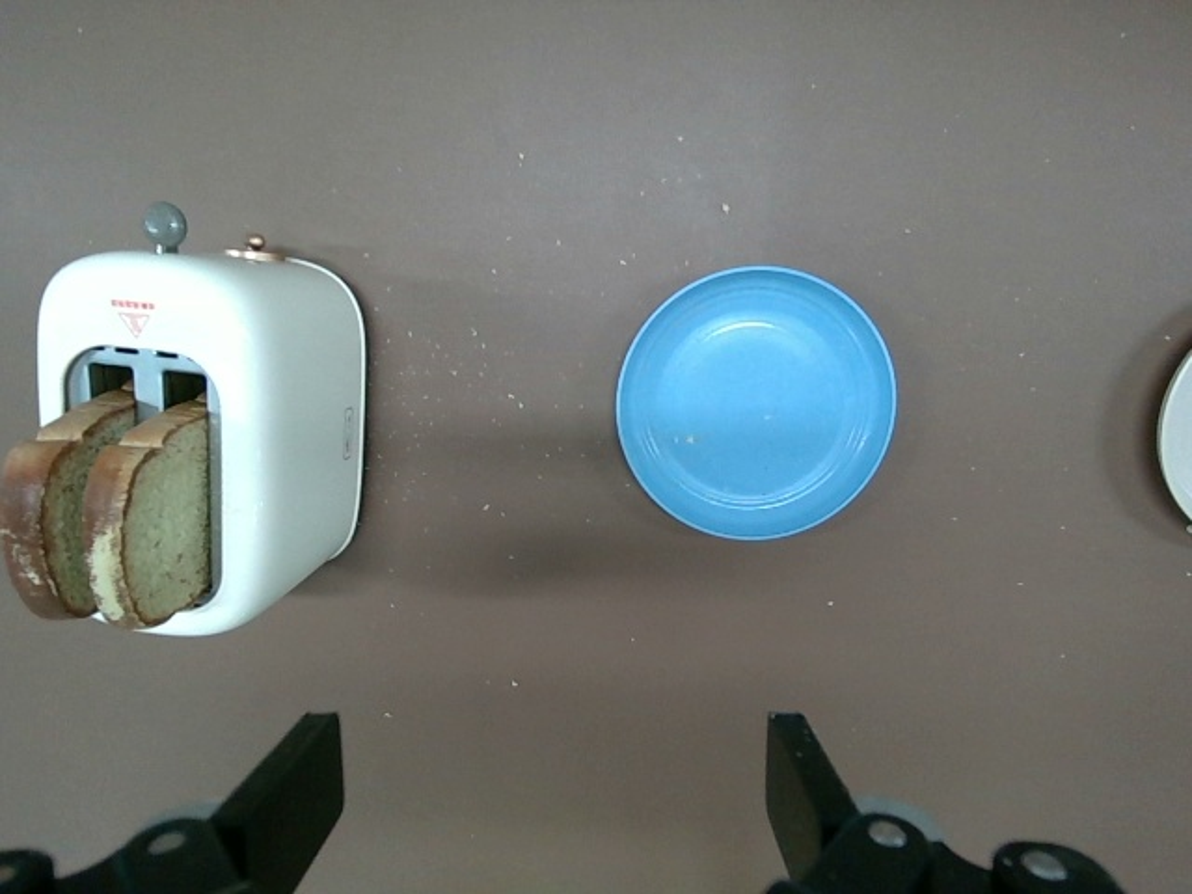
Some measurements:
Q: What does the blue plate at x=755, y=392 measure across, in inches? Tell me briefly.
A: The width of the blue plate at x=755, y=392 is 7.8in.
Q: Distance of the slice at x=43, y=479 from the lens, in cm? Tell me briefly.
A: The depth of the slice at x=43, y=479 is 33.8cm.
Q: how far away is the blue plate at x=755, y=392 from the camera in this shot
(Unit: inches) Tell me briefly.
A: In camera coordinates, the blue plate at x=755, y=392 has a depth of 20.9in.
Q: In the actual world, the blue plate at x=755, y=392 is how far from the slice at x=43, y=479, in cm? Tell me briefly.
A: Measured in 3D, the distance from the blue plate at x=755, y=392 to the slice at x=43, y=479 is 42.7cm.
